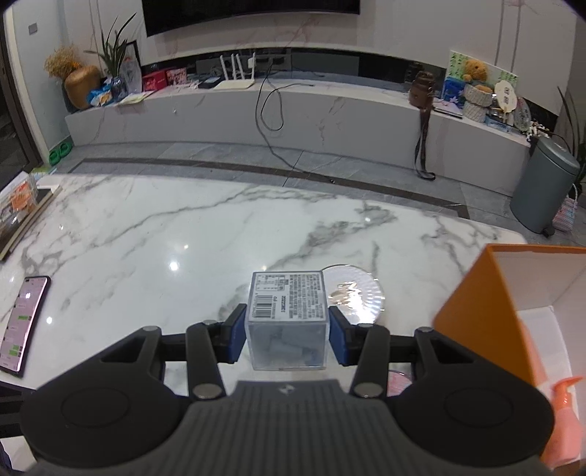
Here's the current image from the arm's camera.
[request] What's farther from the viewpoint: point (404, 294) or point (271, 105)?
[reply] point (271, 105)
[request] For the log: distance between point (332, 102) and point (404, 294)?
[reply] 40.9 inches
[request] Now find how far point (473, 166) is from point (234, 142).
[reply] 47.3 inches
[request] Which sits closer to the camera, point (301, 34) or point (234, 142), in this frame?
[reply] point (301, 34)
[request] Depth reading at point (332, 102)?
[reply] 41.9 inches
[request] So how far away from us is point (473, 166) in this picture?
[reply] 40.3 inches
